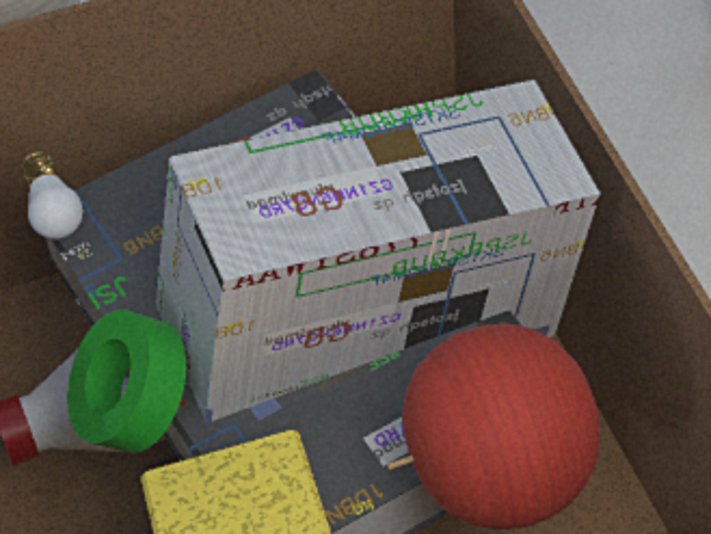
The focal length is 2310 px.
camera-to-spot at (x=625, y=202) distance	97 cm
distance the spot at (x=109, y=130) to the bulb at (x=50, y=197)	10 cm
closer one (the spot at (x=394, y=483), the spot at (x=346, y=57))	the spot at (x=394, y=483)
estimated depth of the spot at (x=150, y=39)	107 cm
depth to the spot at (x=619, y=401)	106 cm
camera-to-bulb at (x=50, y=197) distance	101 cm
